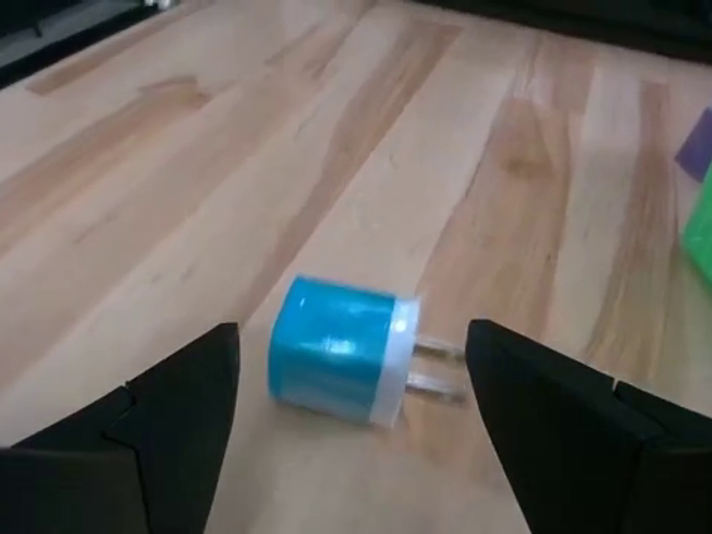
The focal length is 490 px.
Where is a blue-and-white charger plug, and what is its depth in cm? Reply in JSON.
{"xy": [344, 367], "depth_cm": 11.7}
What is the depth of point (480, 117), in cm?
25.1
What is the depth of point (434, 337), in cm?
15.5
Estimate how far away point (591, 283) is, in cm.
17.3
